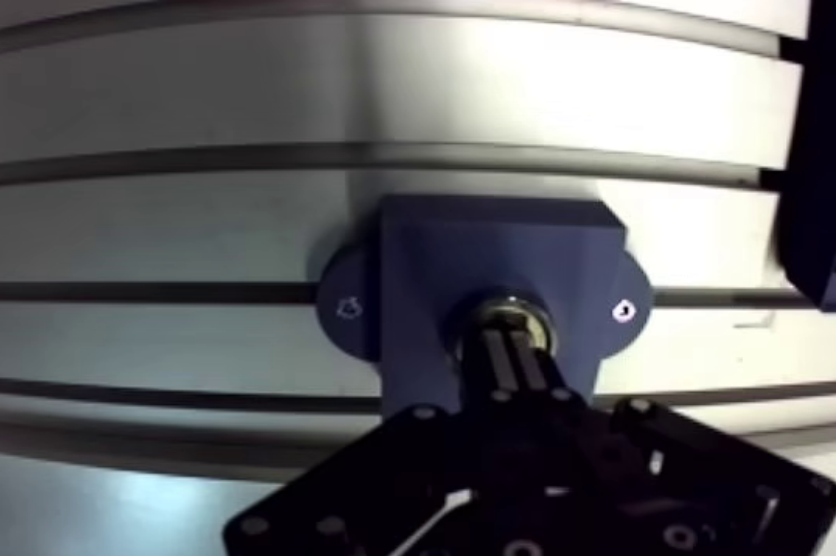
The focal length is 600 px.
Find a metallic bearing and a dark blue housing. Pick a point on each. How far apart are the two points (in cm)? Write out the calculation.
Metallic bearing: at (544, 328), depth ≈ 18.0 cm
Dark blue housing: at (501, 249), depth ≈ 17.6 cm
Difference in the image plane ≈ 2.8 cm
Depth difference = 18.0 − 17.6 = 0.4 cm
Distance = √(difference in the image plane² + depth difference²) = √(2.8² + 0.4²) = 2.8 cm
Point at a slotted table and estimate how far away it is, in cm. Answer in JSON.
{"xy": [131, 202], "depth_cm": 19.2}
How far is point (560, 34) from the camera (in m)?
0.17
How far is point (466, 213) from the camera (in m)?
0.18
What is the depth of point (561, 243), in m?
0.17
